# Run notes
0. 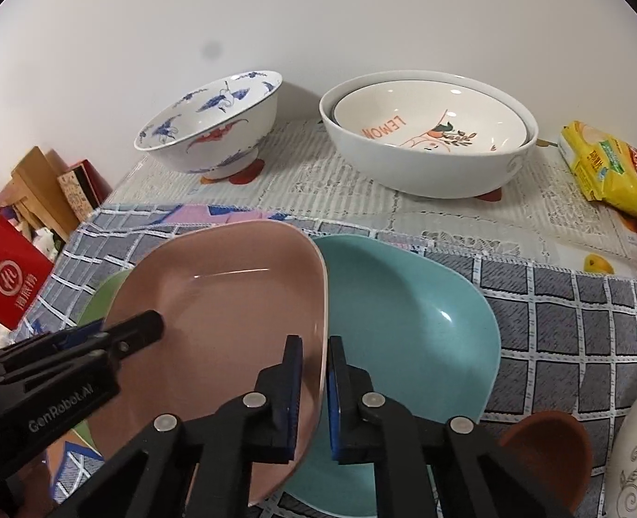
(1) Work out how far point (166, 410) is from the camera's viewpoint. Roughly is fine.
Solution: about 131 mm
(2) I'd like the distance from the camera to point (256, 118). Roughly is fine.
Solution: about 244 mm
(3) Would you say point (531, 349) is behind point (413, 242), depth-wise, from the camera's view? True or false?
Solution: false
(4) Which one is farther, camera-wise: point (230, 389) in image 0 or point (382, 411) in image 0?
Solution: point (230, 389) in image 0
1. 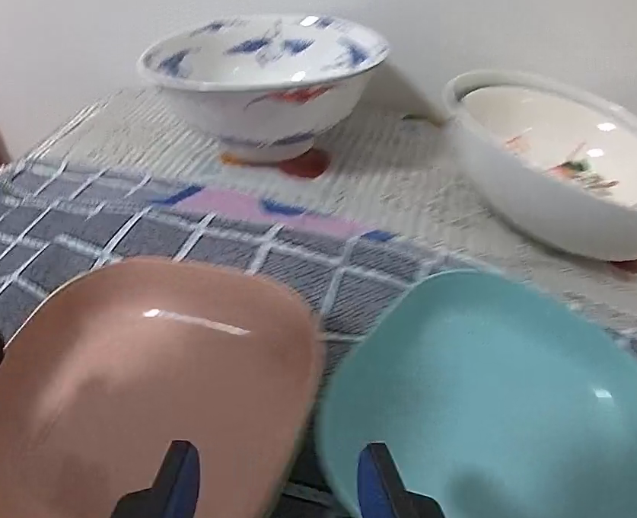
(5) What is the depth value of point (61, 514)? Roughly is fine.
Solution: about 143 mm
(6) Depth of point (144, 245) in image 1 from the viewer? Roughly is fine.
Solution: about 256 mm
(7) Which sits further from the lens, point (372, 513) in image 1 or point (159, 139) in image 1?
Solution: point (159, 139) in image 1
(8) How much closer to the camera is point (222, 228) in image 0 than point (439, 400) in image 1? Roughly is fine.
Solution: 29 mm
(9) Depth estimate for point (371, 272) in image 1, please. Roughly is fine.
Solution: about 243 mm
